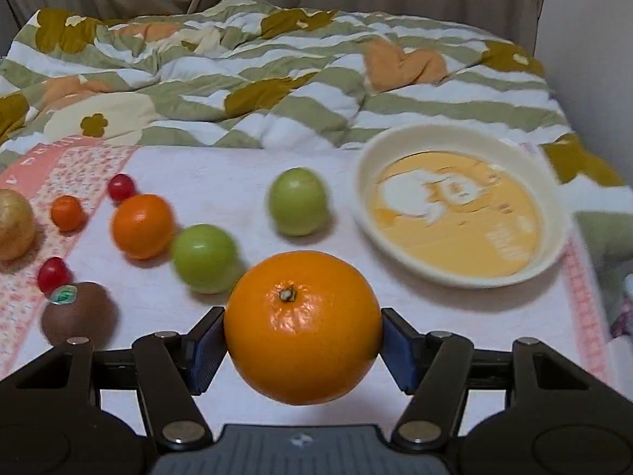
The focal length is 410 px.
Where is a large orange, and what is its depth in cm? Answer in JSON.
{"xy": [301, 325], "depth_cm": 11.2}
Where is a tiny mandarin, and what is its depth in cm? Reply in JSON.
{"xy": [68, 215], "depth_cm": 34.6}
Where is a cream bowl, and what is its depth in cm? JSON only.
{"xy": [529, 169], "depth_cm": 34.7}
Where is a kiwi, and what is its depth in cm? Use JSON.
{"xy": [83, 307], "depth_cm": 25.7}
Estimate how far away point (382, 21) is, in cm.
113.3
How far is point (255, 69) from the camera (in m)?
0.93
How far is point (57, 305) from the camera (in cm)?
25.3
